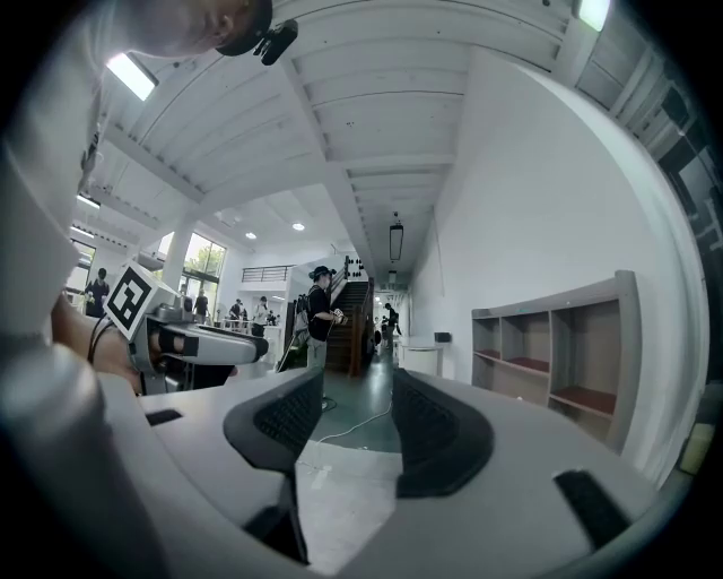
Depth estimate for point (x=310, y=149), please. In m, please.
1.35 meters.

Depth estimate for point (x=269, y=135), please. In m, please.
1.25 meters.

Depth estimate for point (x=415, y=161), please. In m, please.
1.38 meters.

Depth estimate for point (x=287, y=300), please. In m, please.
3.31 meters.

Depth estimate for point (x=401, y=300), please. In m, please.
5.00 meters.

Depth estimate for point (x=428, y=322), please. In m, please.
2.81 meters.

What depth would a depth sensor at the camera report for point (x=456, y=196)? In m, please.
1.43 meters.

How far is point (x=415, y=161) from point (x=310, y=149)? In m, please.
1.01 meters.

